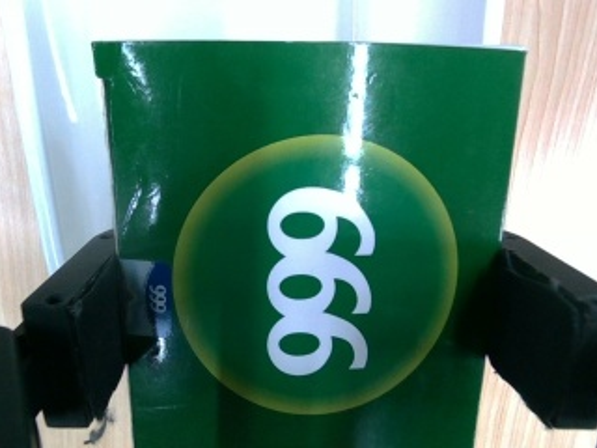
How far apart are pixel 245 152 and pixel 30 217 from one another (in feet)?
0.824

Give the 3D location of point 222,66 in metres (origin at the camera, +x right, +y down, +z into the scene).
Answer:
(-0.013, -0.027, 0.069)

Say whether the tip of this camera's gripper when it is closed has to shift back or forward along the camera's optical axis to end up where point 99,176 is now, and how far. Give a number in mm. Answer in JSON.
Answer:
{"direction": "forward", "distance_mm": 148}

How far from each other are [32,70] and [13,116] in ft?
0.104

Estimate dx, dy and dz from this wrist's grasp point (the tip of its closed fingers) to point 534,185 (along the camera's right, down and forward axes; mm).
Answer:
(184, -37, 219)

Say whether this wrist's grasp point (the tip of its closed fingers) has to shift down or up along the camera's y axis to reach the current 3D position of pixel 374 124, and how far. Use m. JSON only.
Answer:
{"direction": "up", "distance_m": 0.024}

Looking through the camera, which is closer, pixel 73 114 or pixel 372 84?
pixel 372 84

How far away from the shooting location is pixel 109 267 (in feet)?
0.241

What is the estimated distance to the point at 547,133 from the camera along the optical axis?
0.323 meters

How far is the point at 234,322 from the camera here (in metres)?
0.080

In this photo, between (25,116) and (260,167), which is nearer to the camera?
(260,167)

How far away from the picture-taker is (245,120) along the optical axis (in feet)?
0.234

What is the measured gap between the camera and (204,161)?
0.238ft

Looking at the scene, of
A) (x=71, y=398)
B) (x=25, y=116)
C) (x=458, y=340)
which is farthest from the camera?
(x=25, y=116)

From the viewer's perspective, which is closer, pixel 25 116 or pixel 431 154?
pixel 431 154

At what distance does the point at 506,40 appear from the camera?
0.979 feet

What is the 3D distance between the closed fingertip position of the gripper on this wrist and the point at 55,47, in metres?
0.226

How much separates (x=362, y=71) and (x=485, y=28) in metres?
0.276

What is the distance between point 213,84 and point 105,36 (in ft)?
0.728

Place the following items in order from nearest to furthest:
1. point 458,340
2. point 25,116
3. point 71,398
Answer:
point 71,398 < point 458,340 < point 25,116

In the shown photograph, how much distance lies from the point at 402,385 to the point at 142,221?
62 millimetres

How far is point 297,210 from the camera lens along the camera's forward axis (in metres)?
0.075

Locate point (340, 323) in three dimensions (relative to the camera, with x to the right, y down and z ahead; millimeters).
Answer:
(8, 20, 81)

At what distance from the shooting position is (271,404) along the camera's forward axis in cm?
8.4

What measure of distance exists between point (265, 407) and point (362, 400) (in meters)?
0.020

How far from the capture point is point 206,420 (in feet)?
0.279

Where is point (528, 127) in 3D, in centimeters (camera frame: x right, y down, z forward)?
(17.4, -7.3, 31.8)
